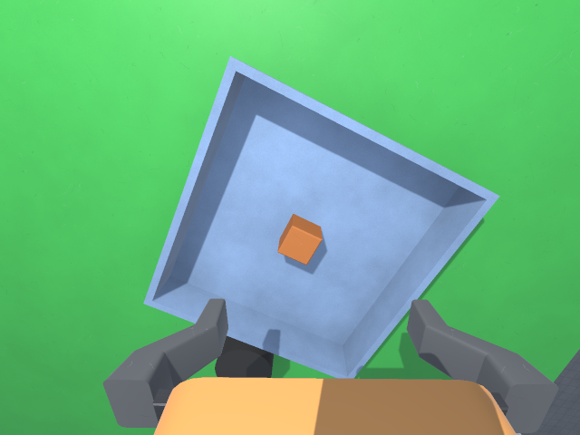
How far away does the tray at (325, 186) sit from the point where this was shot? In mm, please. 233
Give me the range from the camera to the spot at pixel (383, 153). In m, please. 0.221
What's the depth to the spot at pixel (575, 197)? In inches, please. 9.1
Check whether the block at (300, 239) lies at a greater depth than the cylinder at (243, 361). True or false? false
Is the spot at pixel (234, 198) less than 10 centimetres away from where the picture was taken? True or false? false
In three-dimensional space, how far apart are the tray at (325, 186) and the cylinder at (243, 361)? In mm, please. 173
